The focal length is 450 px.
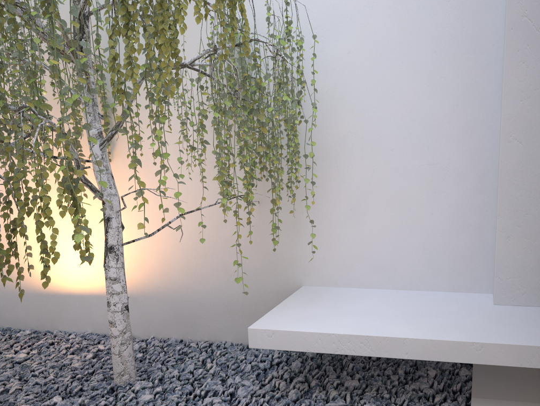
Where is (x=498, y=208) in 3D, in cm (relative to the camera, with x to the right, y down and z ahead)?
(114, 2, 211)

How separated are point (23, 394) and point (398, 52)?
265 cm

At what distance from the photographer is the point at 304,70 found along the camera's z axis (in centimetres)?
269

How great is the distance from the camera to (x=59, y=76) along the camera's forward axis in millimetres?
1777

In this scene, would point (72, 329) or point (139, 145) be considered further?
point (72, 329)

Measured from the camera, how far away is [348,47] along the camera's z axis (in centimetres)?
256

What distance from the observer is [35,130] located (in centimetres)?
178

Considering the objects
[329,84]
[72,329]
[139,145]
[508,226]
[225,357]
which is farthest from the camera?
[72,329]

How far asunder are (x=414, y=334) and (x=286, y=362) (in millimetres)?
1062

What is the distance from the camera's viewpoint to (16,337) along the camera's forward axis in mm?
3697

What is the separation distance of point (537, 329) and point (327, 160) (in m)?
1.50

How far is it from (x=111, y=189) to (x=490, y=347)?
2065mm

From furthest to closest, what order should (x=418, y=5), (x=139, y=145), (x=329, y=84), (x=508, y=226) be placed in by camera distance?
(x=329, y=84), (x=418, y=5), (x=508, y=226), (x=139, y=145)

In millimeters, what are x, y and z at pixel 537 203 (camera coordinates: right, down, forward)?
(1307, -12, 2018)

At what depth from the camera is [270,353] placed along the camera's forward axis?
2890mm

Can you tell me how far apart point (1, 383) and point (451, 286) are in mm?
2561

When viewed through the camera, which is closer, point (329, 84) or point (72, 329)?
point (329, 84)

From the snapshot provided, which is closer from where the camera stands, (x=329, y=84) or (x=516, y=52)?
(x=516, y=52)

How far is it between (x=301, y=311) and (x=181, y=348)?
108 cm

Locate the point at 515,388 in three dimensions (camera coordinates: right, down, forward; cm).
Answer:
(122, 94, 200)

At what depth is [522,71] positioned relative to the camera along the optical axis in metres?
2.00

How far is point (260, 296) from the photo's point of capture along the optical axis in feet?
9.79

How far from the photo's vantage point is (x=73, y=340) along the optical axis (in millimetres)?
3484
